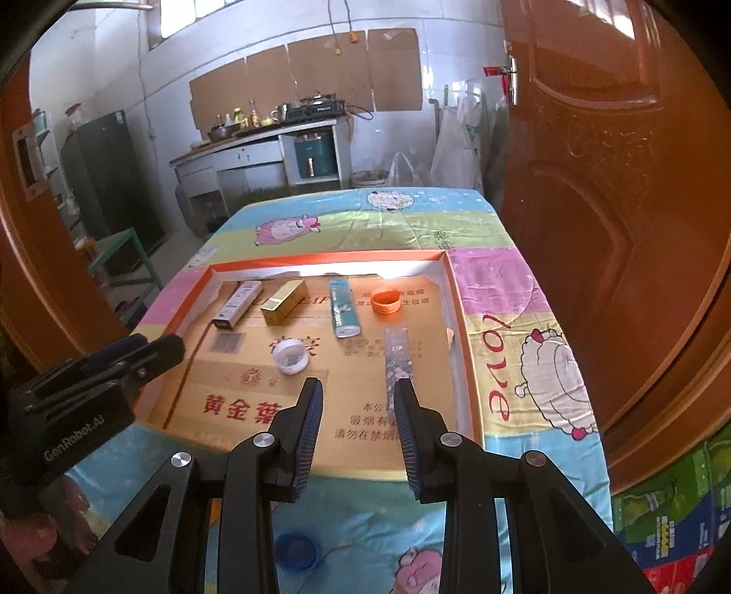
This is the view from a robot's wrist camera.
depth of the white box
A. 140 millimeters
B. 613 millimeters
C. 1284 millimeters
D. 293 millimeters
D
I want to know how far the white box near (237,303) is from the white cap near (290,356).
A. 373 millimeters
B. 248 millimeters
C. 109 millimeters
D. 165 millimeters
C
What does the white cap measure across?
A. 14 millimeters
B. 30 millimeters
B
